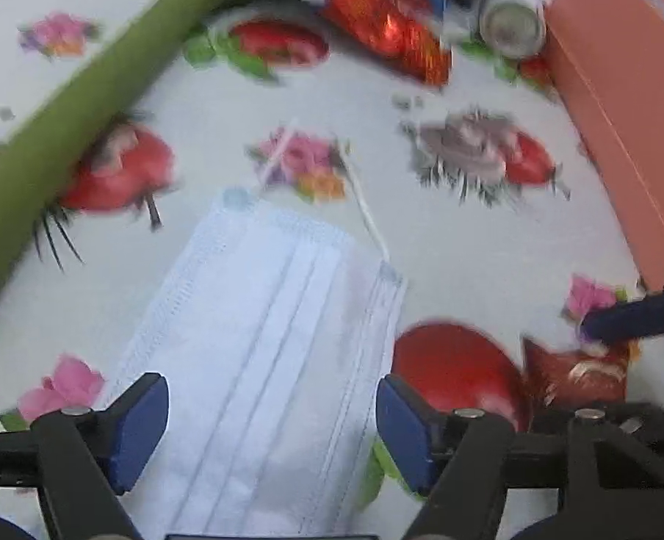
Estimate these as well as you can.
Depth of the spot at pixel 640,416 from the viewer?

16.5 cm

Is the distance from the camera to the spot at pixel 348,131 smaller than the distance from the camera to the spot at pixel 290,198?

nope

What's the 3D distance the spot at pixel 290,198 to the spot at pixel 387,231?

4.9 cm

